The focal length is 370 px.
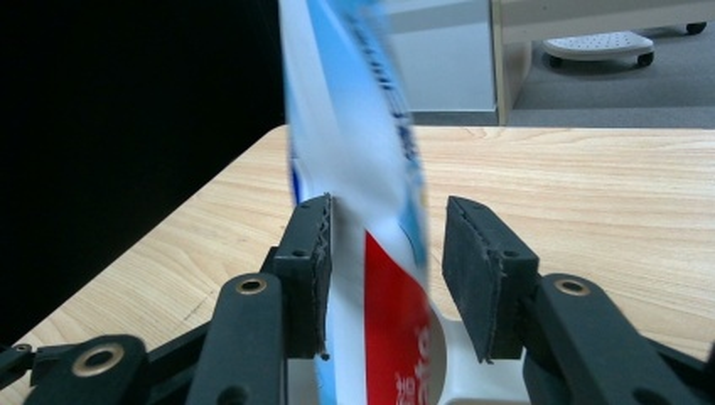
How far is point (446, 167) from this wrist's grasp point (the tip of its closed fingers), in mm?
239

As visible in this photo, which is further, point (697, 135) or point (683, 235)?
point (697, 135)

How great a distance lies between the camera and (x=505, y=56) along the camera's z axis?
1.39 m

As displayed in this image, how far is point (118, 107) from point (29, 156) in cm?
27.8

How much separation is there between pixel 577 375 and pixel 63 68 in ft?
4.41

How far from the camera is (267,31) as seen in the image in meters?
1.41

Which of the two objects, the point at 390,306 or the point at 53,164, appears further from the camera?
the point at 53,164

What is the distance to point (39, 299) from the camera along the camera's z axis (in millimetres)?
1076

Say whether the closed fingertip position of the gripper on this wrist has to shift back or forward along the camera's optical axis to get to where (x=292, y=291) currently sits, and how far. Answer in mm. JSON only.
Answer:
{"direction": "back", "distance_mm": 40}

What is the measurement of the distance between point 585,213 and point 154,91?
53.31 inches

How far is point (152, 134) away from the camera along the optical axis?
49.86 inches

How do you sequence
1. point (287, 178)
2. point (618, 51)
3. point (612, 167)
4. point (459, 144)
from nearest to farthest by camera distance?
point (612, 167) < point (459, 144) < point (287, 178) < point (618, 51)

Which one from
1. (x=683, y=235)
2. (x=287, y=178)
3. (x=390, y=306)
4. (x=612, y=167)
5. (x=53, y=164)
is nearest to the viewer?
(x=390, y=306)

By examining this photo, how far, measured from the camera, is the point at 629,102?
1.37m

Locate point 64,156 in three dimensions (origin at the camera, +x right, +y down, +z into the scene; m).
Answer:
(-0.848, -0.134, 1.056)

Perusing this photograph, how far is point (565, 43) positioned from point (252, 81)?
56.74 inches

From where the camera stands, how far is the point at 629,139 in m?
0.30

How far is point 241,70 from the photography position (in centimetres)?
150.3

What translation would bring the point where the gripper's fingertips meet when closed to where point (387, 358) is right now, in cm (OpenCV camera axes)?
(0.1, 4.5, 0.8)

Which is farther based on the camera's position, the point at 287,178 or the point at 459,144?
the point at 287,178

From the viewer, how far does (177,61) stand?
1277mm

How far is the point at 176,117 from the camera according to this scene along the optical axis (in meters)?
1.32

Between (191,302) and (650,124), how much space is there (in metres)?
1.53

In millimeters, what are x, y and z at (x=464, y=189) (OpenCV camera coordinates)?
(90, -10, 307)

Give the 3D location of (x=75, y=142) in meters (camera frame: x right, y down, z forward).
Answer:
(-0.831, -0.176, 1.072)

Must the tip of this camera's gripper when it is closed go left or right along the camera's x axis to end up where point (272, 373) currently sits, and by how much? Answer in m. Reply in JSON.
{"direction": "left", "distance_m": 0.020}

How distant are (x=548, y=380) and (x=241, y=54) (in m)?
1.63
